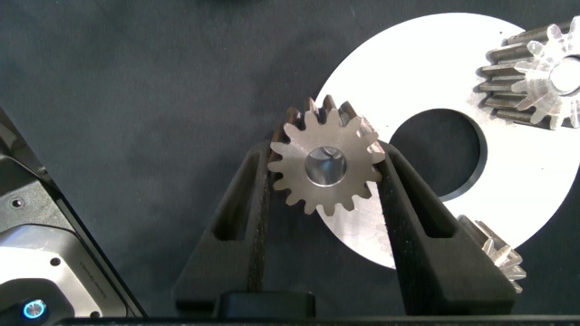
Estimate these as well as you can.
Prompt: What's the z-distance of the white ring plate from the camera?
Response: Approximately 14.2 cm.

